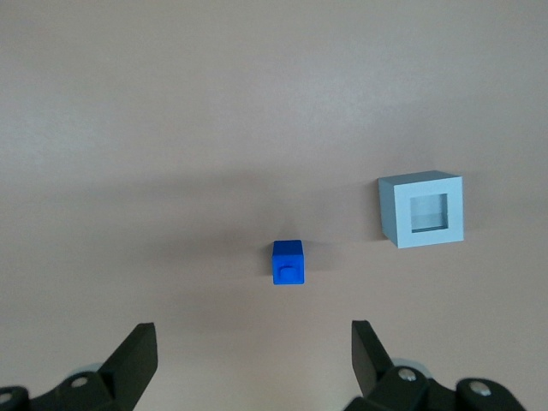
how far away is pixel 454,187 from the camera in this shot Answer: 44.3 centimetres
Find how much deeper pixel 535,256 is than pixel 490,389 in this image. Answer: 45.4 centimetres
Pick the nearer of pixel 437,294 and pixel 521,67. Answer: pixel 521,67
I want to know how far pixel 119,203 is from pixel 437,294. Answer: 55.5 centimetres
